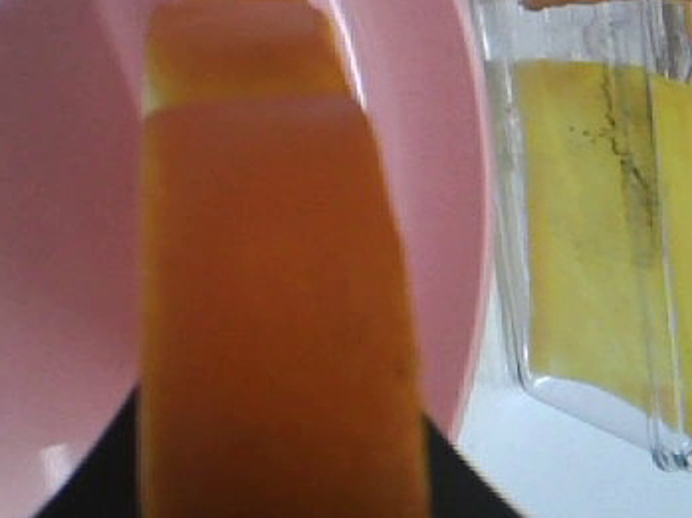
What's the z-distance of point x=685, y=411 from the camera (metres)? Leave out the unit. 0.237
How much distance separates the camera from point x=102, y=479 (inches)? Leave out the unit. 3.5
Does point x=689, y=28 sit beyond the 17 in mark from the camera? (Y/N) N.
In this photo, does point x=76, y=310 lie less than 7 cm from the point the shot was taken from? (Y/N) N.
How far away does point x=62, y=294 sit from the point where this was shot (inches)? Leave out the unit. 7.1
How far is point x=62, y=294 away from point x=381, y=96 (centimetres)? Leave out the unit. 8.3
